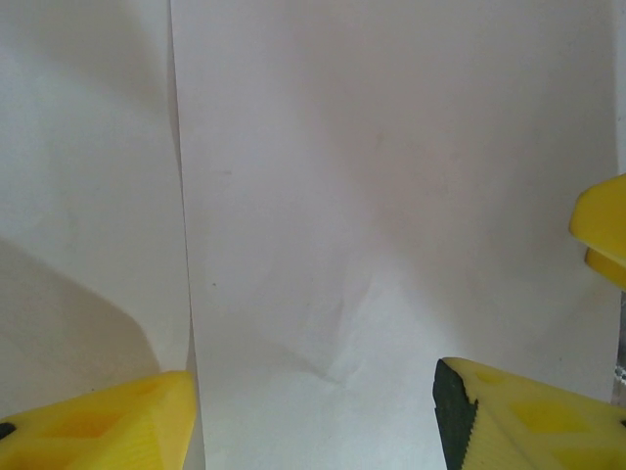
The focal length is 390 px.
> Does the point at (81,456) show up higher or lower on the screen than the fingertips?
lower
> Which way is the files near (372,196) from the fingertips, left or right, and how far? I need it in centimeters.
right 1.8 cm
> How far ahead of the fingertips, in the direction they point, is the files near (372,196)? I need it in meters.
0.043 m
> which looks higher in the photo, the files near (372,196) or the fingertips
the files near (372,196)
